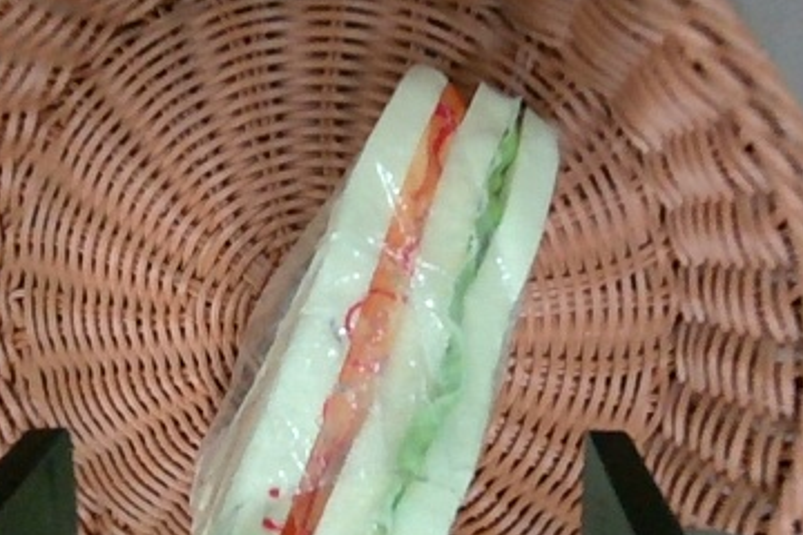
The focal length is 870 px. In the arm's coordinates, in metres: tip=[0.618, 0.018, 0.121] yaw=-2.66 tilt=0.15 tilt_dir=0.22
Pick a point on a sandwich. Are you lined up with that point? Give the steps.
Sandwich: at (384, 400)
Spot straight below the gripper: (352, 408)
Gap right in the image ≈ 0.005 m
Gap up in the image ≈ -0.001 m
Image right, in the arm's axes = (cos(yaw), sin(yaw)) = (cos(-2.66), sin(-2.66)) = (-0.886, -0.463)
Image up, in the arm's axes = (-sin(yaw), cos(yaw)) = (0.463, -0.886)
Move = gap right * image right + gap up * image up = 0.005 * (-0.886, -0.463) + (-0.001) * (0.463, -0.886) = (-0.005, -0.001) m
Goal = tip + move = (0.618, 0.018) + (-0.005, -0.001) = (0.613, 0.017) m
Distance to move = sqrt((-0.005)^2 + (-0.001)^2) = 0.005 m
Lined up (within 0.02 m)? 0.005 < 0.02, so yes
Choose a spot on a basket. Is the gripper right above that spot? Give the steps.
Basket: at (18, 177)
Spot straight below the gripper: (352, 408)
Gap right in the image ≈ -0.129 m
Gap up in the image ≈ 0.035 m
Image right, in the arm's axes = (cos(yaw), sin(yaw)) = (cos(-2.66), sin(-2.66)) = (-0.886, -0.463)
Image up, in the arm's axes = (-sin(yaw), cos(yaw)) = (0.463, -0.886)
Move = gap right * image right + gap up * image up = -0.129 * (-0.886, -0.463) + 0.035 * (0.463, -0.886) = (0.130, 0.029) m
Goal = tip + move = (0.618, 0.018) + (0.130, 0.029) = (0.748, 0.047) m
Distance to move = sqrt(0.130^2 + 0.029^2) = 0.133 m
Lined up (within 0.02 m)? 0.133 >= 0.02, so no
